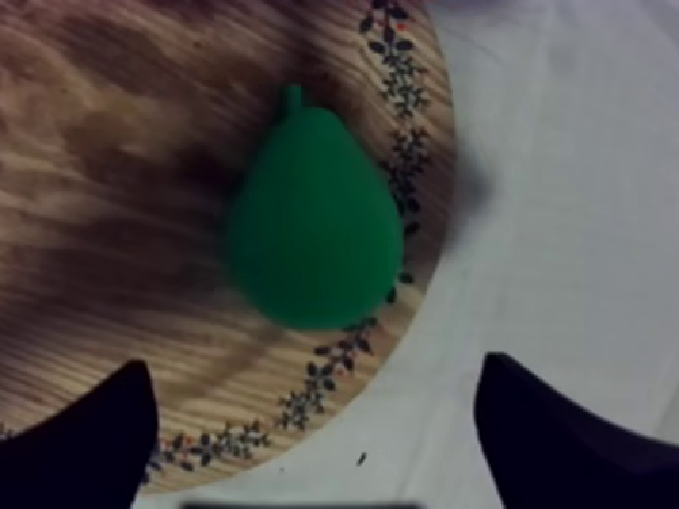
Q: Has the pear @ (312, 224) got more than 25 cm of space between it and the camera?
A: No
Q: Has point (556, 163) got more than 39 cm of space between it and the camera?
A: No
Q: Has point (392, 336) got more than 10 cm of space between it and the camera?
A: Yes
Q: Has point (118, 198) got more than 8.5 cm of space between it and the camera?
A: Yes
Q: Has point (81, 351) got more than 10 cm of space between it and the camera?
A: Yes
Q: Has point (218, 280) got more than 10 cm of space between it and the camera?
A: Yes
